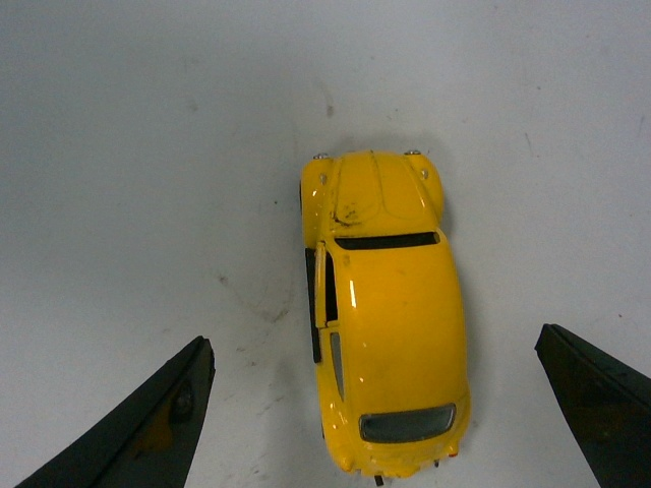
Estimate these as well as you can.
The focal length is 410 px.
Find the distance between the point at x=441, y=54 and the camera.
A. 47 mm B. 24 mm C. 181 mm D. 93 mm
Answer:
C. 181 mm
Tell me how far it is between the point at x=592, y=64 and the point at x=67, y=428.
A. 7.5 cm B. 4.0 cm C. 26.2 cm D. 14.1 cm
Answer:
C. 26.2 cm
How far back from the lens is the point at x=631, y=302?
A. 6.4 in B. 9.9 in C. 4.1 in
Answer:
A. 6.4 in
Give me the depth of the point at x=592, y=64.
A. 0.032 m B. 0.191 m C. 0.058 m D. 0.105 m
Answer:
B. 0.191 m
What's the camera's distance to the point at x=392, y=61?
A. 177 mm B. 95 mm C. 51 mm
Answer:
A. 177 mm
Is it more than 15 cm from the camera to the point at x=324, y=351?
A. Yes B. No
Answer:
B. No
